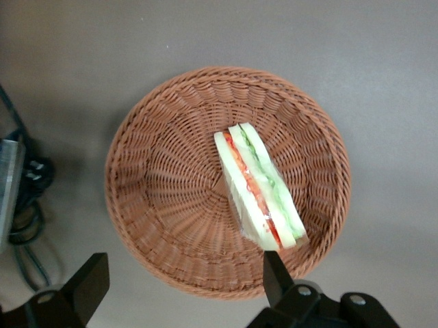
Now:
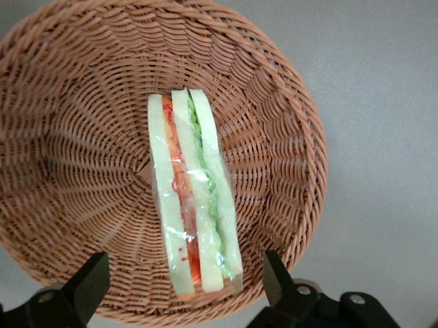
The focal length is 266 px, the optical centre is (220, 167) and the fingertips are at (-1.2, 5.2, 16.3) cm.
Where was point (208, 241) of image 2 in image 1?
[279, 217]
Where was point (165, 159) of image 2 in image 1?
[238, 173]
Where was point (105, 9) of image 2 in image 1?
[181, 89]
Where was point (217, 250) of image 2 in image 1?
[286, 221]
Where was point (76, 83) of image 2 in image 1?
[160, 136]
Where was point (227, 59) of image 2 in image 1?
[261, 98]
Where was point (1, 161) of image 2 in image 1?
[125, 198]
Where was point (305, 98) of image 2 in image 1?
[320, 113]
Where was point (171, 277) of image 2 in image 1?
[261, 244]
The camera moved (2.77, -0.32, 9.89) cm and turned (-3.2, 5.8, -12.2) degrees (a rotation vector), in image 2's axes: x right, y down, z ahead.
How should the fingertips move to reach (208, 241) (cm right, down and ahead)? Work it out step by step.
In image 1: (279, 217)
Lens distortion: small
Corrected for the turn = (279, 217) rotated by (3.2, -5.8, 12.2) degrees = (241, 209)
Shift in x = 241 - 208 = 33 px
Pixels from centre = 241 - 220 = 21 px
Depth = (focal length * move right - pixels from centre * move ahead) / shift = (266 * 2.77 - 21 * 9.89) / 33 = (736.82 - 207.69) / 33 = 529.13 / 33 = 16.0 cm
Right of the camera = (x - centre x) * depth / focal length = (208 - 220) * 16.0 / 266 = -0.7 cm
Down from the camera = (y - centre y) * depth / focal length = (241 - 167) * 16.0 / 266 = 4.5 cm
From the fingertips = (right, down, depth) - fingertips = (-0.7, 4.5, 16.0) - (-1.2, 5.2, 16.3) = (0.5, -0.7, -0.3) cm
If I closed now, would that point be between the fingertips? yes
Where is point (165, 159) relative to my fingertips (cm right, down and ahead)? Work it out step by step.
In image 1: (238, 173)
Lens distortion: small
Corrected for the turn = (238, 173) rotated by (3.2, -5.8, 12.2) degrees = (211, 159)
Shift in x = 211 - 165 = 46 px
Pixels from centre = 211 - 220 = -9 px
Depth = (focal length * move right - pixels from centre * move ahead) / shift = (266 * 2.77 - (-9) * 9.89) / 46 = (736.82 - (-89.01)) / 46 = 825.83 / 46 = 18.0 cm
Right of the camera = (x - centre x) * depth / focal length = (165 - 220) * 18.0 / 266 = -3.7 cm
Down from the camera = (y - centre y) * depth / focal length = (159 - 167) * 18.0 / 266 = -0.5 cm
From the fingertips = (right, down, depth) - fingertips = (-3.7, -0.5, 18.0) - (-1.2, 5.2, 16.3) = (-2.5, -5.7, 1.7) cm
If I closed now, would that point be between the fingertips? no
